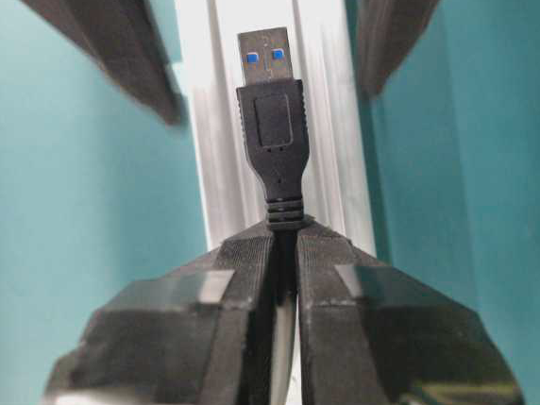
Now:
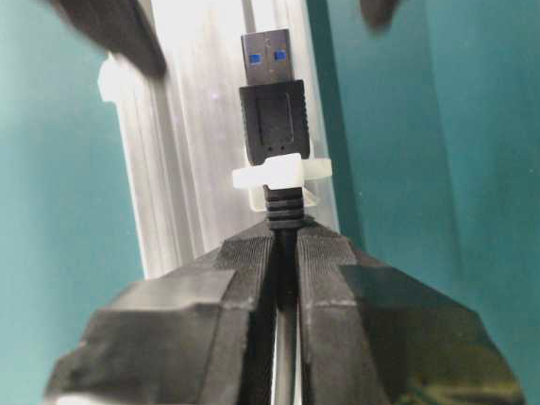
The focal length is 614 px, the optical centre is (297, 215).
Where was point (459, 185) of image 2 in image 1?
out of view
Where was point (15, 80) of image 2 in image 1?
out of view
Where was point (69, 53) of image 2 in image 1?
out of view
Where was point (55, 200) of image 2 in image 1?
out of view
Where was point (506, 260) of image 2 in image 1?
[481, 13]
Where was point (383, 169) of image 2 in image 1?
out of view
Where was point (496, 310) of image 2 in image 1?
[472, 57]
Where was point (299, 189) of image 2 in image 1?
moved
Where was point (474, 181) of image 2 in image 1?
out of view
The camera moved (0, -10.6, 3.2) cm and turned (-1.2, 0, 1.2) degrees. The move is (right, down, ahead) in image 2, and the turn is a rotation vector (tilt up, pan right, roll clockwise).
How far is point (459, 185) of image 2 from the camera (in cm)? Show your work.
Same point in image 1: out of view, so can't triangulate
Depth ≈ 21.6 cm
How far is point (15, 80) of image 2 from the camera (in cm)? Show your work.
Same point in image 1: out of view, so can't triangulate
Depth ≈ 20.6 cm
